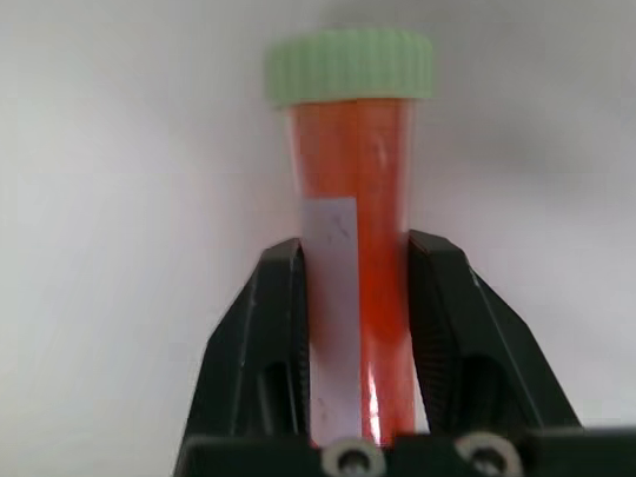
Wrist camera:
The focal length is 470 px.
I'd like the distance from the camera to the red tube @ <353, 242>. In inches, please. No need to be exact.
3 in.

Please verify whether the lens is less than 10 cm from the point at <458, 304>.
Yes.

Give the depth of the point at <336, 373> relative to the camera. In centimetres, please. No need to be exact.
9 cm.

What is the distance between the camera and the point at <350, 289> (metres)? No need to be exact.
0.09 m.

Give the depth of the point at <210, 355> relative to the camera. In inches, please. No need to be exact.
3 in.

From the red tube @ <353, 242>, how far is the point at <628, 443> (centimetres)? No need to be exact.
5 cm.

